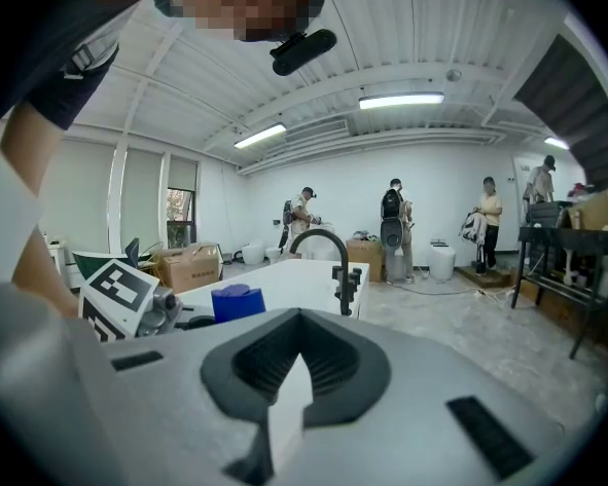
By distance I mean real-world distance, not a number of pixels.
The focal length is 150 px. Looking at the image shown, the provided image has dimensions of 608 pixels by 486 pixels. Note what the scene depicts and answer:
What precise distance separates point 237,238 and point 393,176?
4.074 metres

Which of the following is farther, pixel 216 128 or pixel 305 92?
pixel 216 128

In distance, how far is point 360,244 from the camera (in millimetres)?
2311

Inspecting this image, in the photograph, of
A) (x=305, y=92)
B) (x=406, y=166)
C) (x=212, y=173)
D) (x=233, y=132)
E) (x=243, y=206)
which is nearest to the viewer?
(x=305, y=92)

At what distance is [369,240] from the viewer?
2259 millimetres

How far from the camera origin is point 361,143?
2477 mm

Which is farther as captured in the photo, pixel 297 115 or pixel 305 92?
pixel 297 115

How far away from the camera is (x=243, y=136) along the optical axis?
267.9cm

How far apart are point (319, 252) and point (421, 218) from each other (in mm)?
2036

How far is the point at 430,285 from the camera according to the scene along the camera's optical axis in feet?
6.151

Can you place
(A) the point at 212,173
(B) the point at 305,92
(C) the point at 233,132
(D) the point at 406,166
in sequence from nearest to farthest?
(B) the point at 305,92, (C) the point at 233,132, (D) the point at 406,166, (A) the point at 212,173

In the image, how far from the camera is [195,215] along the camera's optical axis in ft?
10.156

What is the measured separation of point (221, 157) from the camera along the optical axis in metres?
3.187

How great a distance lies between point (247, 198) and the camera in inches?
170.23

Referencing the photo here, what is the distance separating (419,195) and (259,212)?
3.785 m

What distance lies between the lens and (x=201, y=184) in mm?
3095

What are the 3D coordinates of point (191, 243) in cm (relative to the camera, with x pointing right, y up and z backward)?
(-266.8, -2.5, -324.4)

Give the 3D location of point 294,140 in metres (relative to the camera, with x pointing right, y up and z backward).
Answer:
(-0.184, 2.002, -2.666)

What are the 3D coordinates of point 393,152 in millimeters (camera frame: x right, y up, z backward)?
(1779, 1779, -2536)

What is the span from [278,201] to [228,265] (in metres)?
2.025

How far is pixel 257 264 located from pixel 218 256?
57.71 inches

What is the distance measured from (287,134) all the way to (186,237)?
124.67 inches

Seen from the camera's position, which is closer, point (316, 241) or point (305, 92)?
point (305, 92)
